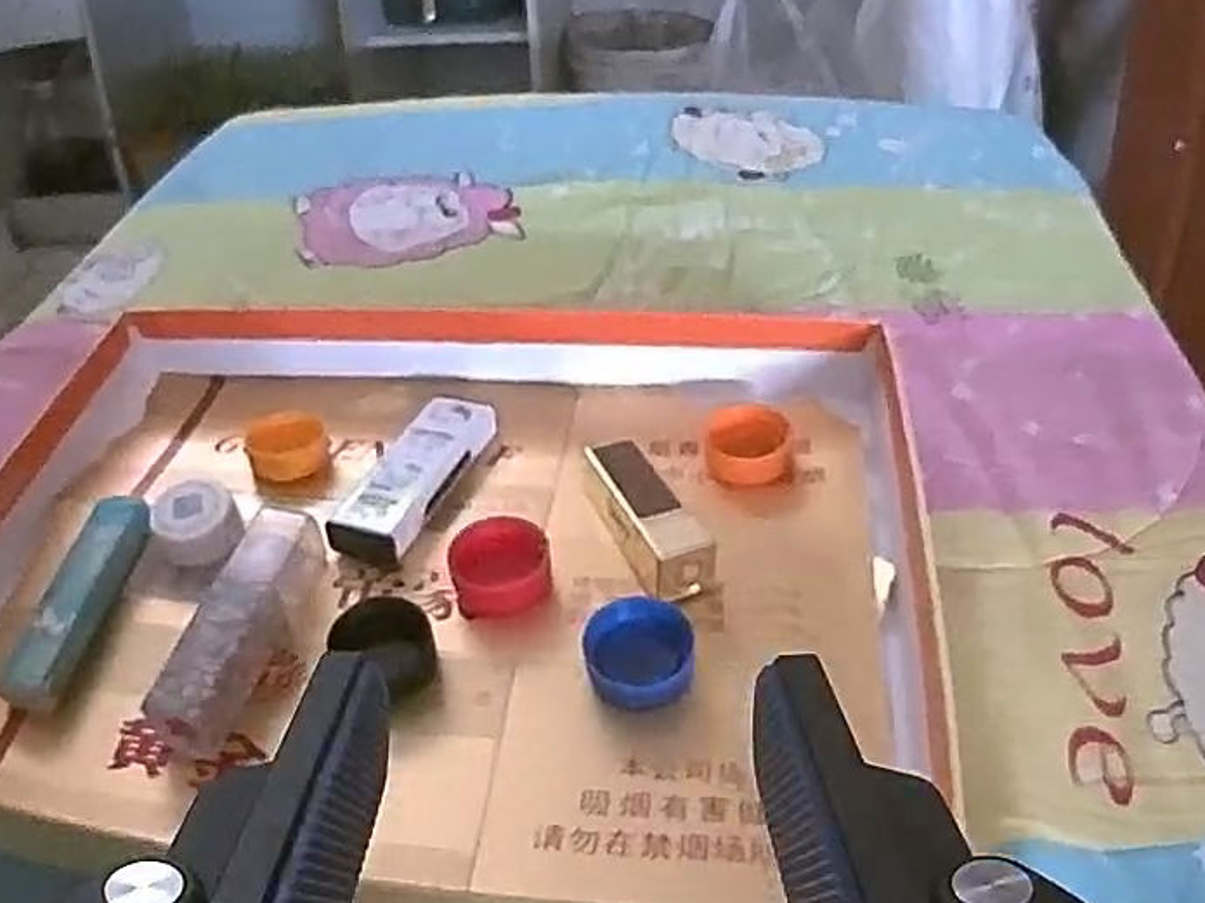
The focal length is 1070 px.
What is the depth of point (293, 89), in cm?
189.6
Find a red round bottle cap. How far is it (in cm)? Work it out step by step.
Pixel: (501, 565)
Edge pixels: (449, 581), (550, 555)
Size in pixels = √((550 − 449)² + (581 − 555)²) = 104 px
Real size ≈ 3.1 cm
Distance from the camera = focal length × real size ÷ size in pixels = 1070 × 3.1 ÷ 104 = 31.9 cm
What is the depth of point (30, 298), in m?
1.293
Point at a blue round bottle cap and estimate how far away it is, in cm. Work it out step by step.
Pixel: (640, 650)
Edge pixels: (581, 655), (696, 655)
Size in pixels = 696 − 581 = 115 px
Real size ≈ 3.1 cm
Distance from the camera = focal length × real size ÷ size in pixels = 1070 × 3.1 ÷ 115 = 28.8 cm
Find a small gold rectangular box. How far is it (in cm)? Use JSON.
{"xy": [651, 519], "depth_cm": 31.0}
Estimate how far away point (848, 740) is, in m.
0.099
